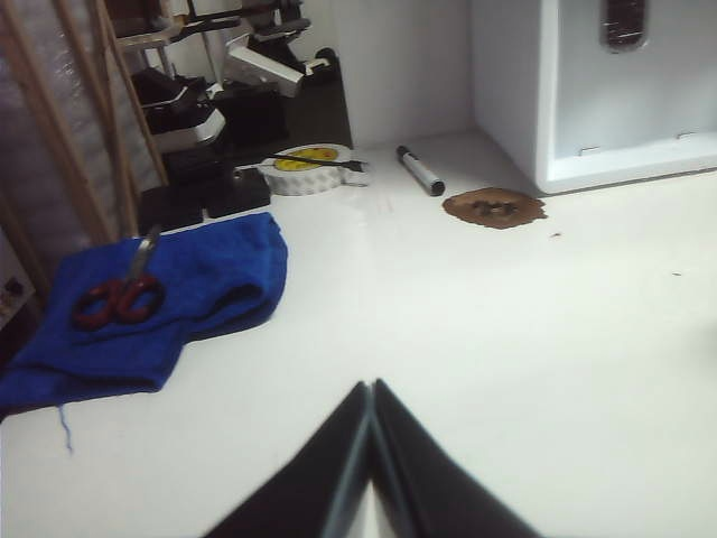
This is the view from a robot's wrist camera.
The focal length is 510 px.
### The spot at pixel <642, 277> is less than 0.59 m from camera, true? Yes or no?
Yes.

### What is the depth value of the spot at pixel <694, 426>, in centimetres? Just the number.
27.0

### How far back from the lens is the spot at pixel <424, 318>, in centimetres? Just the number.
37.6

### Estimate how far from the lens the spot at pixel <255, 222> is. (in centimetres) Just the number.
48.3

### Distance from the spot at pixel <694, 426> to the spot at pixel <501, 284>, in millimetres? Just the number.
162

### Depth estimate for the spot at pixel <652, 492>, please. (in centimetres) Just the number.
24.3

